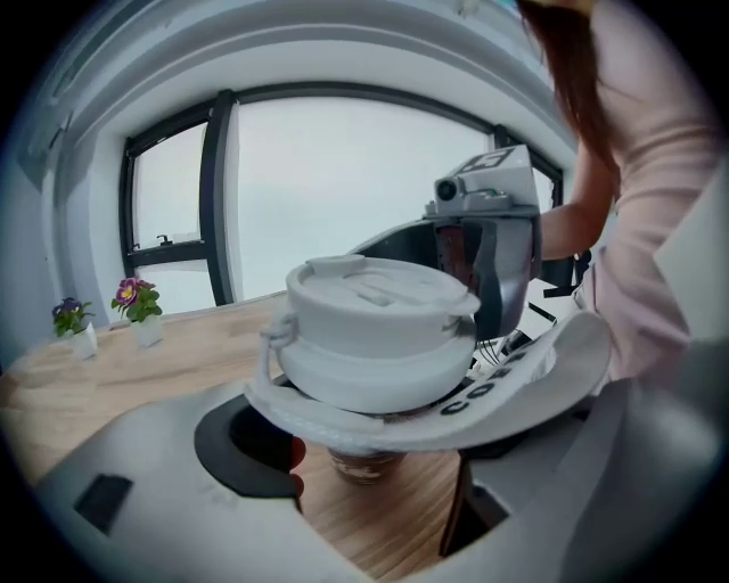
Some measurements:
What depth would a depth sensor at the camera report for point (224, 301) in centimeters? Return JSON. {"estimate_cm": 78.5}
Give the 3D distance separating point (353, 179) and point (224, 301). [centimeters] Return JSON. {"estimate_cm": 95.8}
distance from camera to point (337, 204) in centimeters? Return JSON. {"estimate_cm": 83.6}
